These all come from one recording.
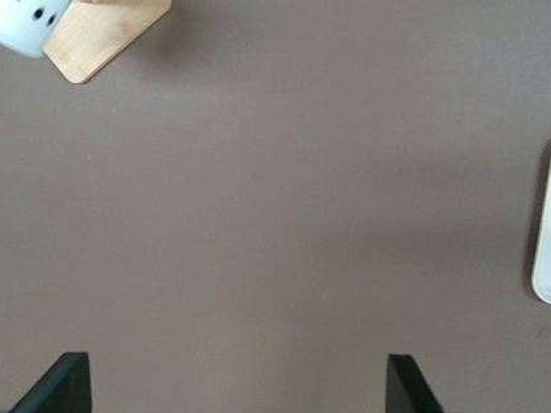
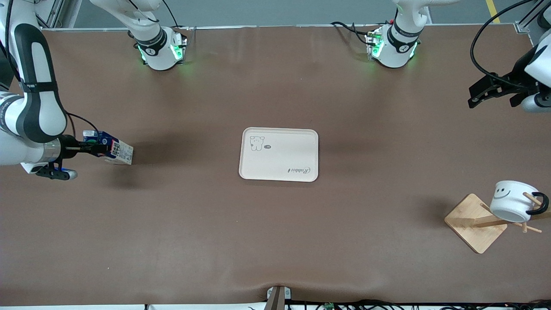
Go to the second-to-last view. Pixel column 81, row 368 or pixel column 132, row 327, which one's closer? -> pixel column 81, row 368
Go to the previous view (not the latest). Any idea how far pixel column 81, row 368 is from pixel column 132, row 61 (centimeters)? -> 52.4
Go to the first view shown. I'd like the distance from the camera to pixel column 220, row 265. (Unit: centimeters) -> 65.2
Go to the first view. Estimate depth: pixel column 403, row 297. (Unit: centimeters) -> 65.5
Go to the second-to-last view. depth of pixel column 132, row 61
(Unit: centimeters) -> 60.5
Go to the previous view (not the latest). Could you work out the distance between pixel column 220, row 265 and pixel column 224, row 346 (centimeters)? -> 11.1
